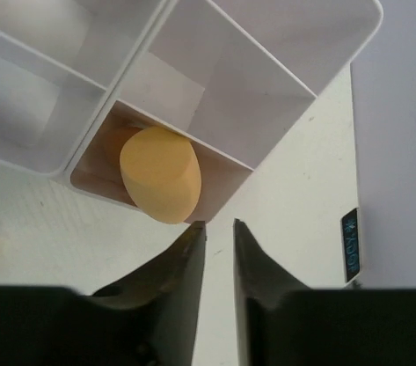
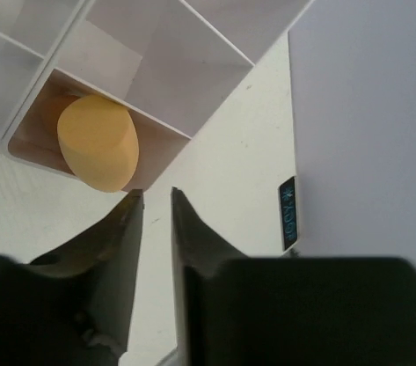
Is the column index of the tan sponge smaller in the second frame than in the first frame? yes
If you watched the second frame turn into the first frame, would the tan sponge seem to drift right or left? right
